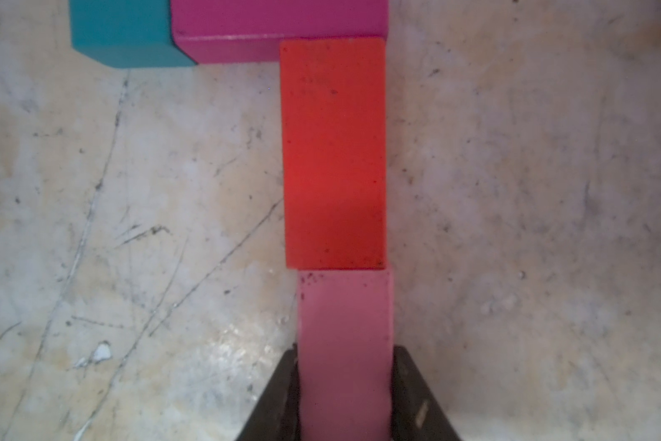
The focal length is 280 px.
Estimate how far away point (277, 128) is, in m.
0.09
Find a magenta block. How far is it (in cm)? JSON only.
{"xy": [277, 4], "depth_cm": 7.8}
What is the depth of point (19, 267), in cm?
10.0
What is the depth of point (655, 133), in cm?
9.1
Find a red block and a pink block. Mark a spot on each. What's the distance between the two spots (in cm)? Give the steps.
Red block: at (333, 151), depth: about 8.0 cm
Pink block: at (344, 356), depth: about 8.3 cm
Offset across the image: about 5.6 cm
Depth offset = 8.3 - 8.0 = 0.3 cm
Straight-line distance = sqrt(offset across the image^2 + depth offset^2) = sqrt(5.6^2 + 0.3^2) = 5.6 cm
